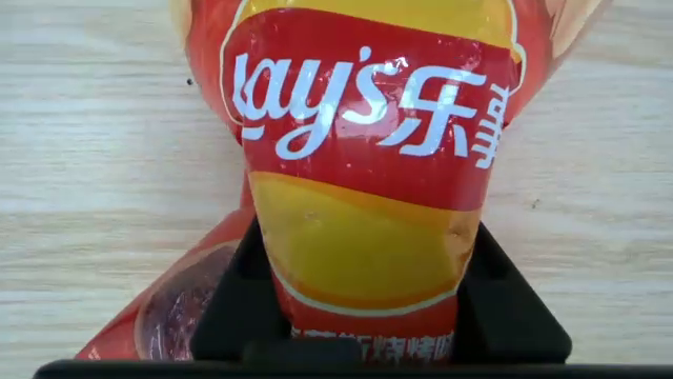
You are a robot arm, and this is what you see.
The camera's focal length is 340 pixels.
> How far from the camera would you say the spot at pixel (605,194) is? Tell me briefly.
Approximately 7.1 in.
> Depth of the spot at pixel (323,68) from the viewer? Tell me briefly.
2.5 in or so.
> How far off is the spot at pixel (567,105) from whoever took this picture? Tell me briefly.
It's roughly 7.2 in from the lens.
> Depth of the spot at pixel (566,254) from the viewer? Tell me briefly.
Its depth is about 7.0 in.
